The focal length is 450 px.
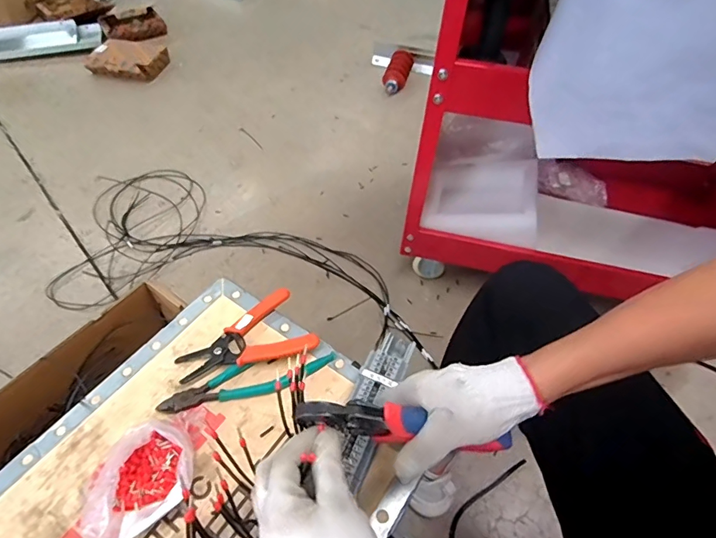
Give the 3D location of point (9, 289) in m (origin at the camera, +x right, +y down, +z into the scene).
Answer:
(-0.795, 0.046, 1.005)

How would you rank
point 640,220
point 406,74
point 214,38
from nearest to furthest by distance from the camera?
point 640,220, point 406,74, point 214,38

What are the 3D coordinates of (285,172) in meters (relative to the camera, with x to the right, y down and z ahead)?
(-0.217, -0.286, 1.330)

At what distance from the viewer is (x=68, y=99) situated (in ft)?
5.043

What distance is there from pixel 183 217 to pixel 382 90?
0.910m

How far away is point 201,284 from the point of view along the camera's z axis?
3.456 feet

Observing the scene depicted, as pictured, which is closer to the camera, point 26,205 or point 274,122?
point 26,205

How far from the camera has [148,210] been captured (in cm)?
119.6

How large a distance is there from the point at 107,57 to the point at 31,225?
0.792 metres

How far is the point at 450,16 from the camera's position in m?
0.609

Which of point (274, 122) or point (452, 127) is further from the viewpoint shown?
point (274, 122)

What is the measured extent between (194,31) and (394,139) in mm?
1171

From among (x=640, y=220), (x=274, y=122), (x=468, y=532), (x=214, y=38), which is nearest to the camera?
(x=468, y=532)

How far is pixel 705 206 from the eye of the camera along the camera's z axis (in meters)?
1.116

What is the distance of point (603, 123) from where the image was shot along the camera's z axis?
0.595 meters

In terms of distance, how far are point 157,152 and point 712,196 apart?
4.881 ft

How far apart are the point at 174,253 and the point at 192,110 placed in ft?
2.142

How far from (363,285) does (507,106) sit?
533mm

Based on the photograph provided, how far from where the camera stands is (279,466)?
0.332m

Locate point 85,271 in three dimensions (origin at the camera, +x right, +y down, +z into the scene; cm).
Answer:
(-64.9, 0.7, 105.2)

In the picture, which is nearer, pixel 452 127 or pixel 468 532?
pixel 468 532

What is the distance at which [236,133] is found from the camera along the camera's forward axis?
1454mm

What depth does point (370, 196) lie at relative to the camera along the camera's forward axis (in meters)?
1.295
